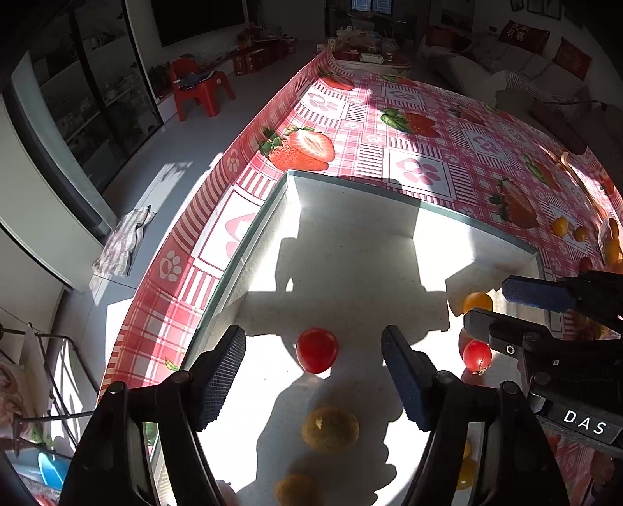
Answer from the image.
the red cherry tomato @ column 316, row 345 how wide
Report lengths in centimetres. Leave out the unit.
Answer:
2
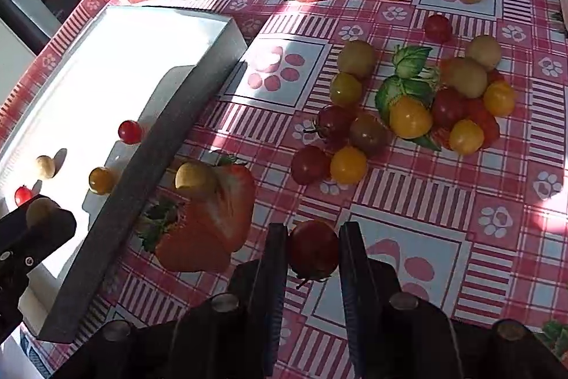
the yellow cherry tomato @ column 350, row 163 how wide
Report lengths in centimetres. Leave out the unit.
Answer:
2
